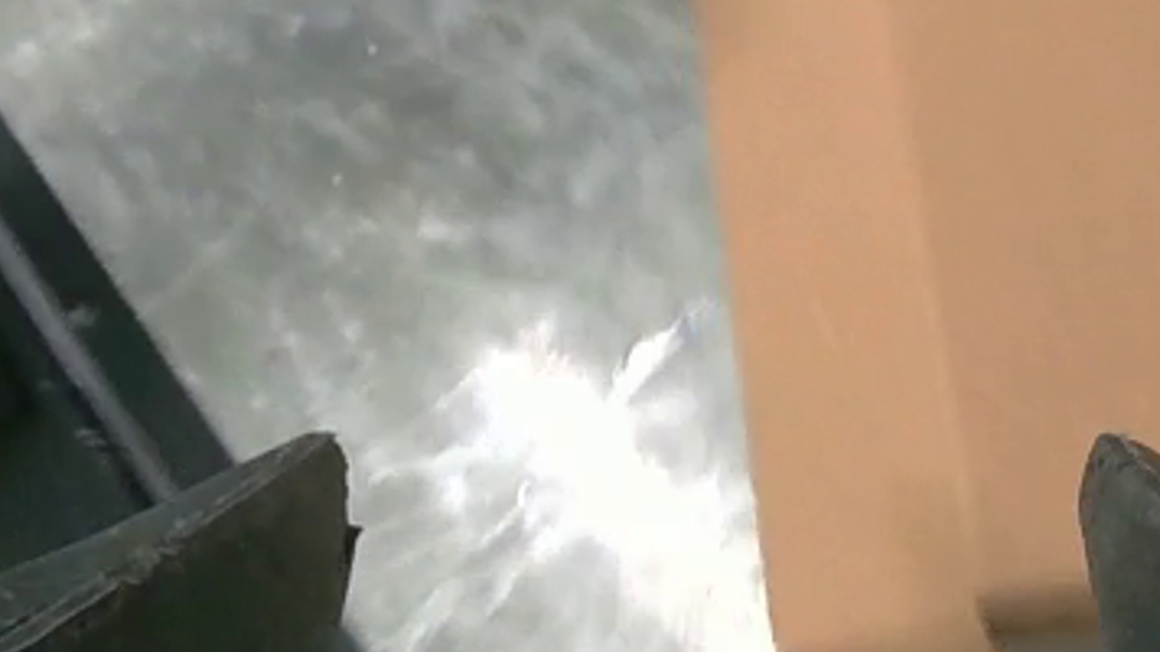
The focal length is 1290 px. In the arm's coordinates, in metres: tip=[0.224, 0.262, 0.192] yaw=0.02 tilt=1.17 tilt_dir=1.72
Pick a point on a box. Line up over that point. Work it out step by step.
Box: at (1047, 203)
Where the gripper would land: (895, 547)
Error right in the image ≈ 0.031 m
Error up in the image ≈ 0.067 m
Image right, in the arm's axes = (cos(yaw), sin(yaw)) = (cos(0.02), sin(0.02)) = (1.000, 0.020)
Image up, in the arm's axes = (-sin(yaw), cos(yaw)) = (-0.020, 1.000)
Move = error right × image right + error up × image up = 0.031 × (1.000, 0.020) + 0.067 × (-0.020, 1.000) = (0.030, 0.068) m
Target = tip + move = (0.224, 0.262) + (0.030, 0.068) = (0.254, 0.330) m
Length of the move = √(0.030² + 0.068²) = 0.074 m
Lined up already (within 0.02 m)? 0.074 ≥ 0.02, so no
